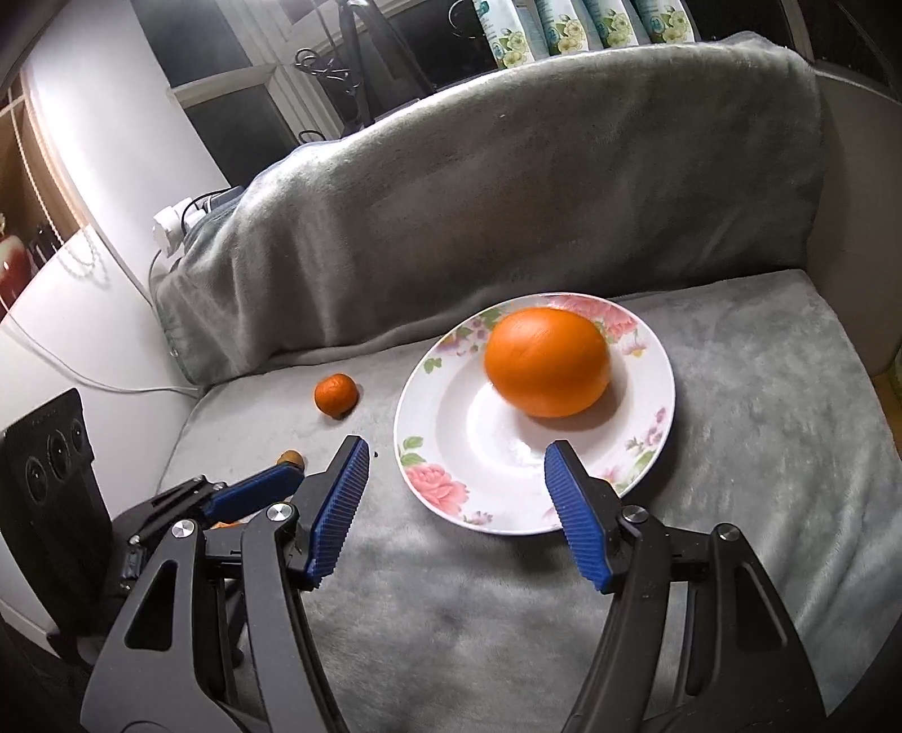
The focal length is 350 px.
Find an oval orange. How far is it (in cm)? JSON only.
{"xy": [546, 357], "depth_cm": 17.9}
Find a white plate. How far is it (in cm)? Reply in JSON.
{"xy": [471, 454], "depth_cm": 21.7}
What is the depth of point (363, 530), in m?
0.213
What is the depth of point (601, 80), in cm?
15.1
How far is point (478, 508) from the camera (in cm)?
17.2
